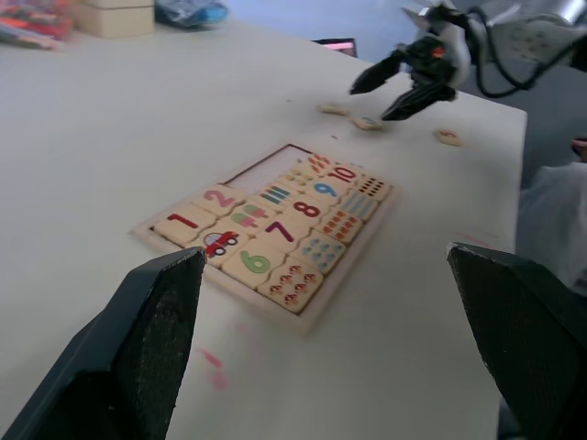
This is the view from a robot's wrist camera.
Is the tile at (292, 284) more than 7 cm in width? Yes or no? No.
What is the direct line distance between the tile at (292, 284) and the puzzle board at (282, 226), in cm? ~5.4 cm.
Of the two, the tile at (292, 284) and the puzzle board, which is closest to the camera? The tile.
